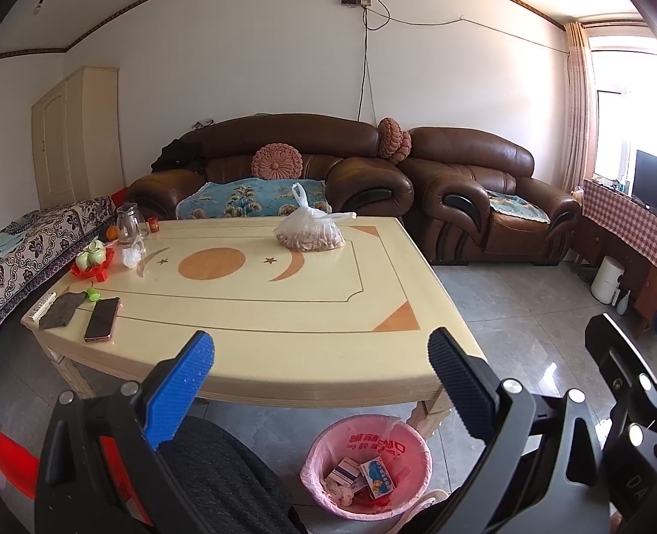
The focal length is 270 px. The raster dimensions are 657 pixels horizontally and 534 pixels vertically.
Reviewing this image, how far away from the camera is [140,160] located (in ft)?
6.89

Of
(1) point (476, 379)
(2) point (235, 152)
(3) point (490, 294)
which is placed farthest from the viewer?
(2) point (235, 152)

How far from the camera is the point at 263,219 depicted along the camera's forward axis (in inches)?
41.68

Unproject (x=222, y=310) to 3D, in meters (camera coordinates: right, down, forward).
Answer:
(-0.236, 0.099, 0.555)

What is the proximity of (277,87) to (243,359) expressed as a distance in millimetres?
2203

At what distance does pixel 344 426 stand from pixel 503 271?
1654 mm

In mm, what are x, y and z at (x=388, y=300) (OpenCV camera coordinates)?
(139, 79, 603)

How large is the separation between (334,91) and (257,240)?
1721 millimetres

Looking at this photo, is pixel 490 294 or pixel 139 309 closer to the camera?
pixel 139 309

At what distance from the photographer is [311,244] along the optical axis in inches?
32.01

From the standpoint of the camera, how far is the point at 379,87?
1849 mm

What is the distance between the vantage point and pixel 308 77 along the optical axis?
181.3 centimetres

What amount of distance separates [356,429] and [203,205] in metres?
1.44

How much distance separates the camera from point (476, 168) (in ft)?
6.15

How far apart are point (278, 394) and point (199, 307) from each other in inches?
11.13

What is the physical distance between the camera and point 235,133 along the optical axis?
181.9 cm

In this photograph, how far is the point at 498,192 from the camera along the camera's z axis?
1.85m

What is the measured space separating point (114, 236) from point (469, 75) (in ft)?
9.38

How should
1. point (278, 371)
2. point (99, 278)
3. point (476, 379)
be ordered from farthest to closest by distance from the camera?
point (99, 278) → point (278, 371) → point (476, 379)

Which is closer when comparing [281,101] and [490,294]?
[490,294]

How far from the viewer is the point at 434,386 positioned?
45.5 centimetres

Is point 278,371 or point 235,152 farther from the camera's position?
point 235,152

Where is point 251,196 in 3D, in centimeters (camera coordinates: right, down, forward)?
(-46.0, -41.9, 149.7)
